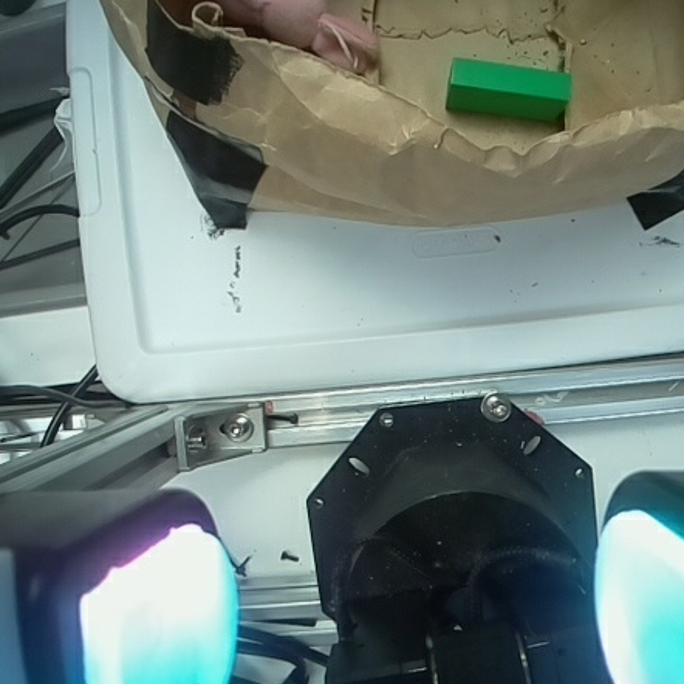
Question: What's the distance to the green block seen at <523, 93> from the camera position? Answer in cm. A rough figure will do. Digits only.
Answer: 26

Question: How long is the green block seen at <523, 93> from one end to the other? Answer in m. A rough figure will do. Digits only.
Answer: 0.06

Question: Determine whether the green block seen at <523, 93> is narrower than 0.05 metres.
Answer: Yes.

